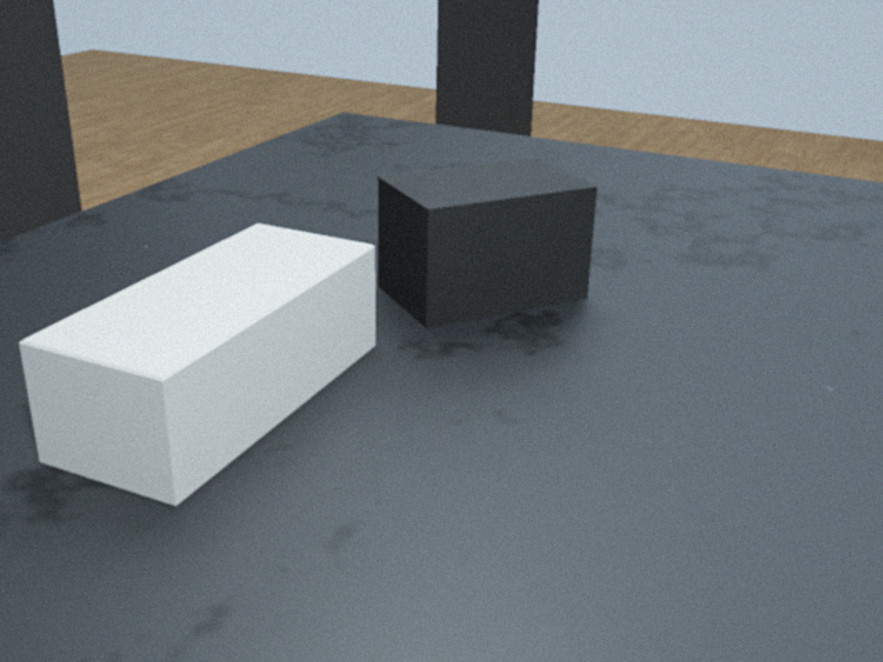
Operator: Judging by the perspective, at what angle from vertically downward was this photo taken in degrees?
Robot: about 65°
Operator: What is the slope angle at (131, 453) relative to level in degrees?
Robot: about 90°
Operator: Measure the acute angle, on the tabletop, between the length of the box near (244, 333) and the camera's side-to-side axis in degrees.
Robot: about 65°
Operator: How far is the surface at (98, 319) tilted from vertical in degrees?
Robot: about 90°
